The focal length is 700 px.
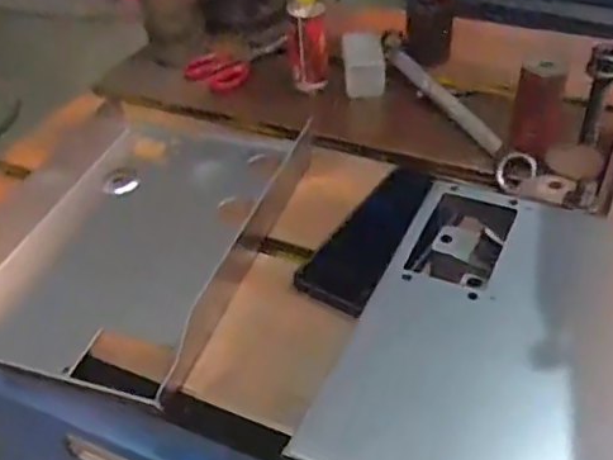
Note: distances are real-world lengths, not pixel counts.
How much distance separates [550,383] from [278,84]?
61.8 cm

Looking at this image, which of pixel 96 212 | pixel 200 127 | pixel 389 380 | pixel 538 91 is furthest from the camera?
pixel 200 127

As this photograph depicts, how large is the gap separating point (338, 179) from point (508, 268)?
0.31 m

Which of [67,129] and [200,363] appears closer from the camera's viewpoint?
[200,363]

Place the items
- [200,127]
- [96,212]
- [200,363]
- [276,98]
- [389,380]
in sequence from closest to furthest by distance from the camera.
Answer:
[389,380]
[200,363]
[96,212]
[200,127]
[276,98]

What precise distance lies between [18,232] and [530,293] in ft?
1.49

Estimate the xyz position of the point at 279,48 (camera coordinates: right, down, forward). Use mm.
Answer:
(-33, -217, 852)

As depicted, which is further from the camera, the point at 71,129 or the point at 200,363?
the point at 71,129

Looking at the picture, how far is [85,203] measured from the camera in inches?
26.22

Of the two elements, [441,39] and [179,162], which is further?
[441,39]

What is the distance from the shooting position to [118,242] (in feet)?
2.18

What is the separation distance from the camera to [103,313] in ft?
2.08

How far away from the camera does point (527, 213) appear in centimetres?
40.5

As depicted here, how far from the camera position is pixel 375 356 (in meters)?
0.34

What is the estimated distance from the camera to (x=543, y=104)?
0.59m

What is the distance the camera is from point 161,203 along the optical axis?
691 mm

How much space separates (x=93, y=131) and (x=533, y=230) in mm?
483

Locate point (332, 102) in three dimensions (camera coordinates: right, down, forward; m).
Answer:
(0.029, -0.142, 0.782)

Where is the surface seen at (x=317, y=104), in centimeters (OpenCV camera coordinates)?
(1.2, -13.8, 77.7)

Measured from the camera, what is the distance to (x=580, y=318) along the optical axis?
1.127 feet

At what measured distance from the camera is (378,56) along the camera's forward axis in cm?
77.6

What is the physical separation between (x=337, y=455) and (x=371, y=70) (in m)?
0.52

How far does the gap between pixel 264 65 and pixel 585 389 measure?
2.053 ft
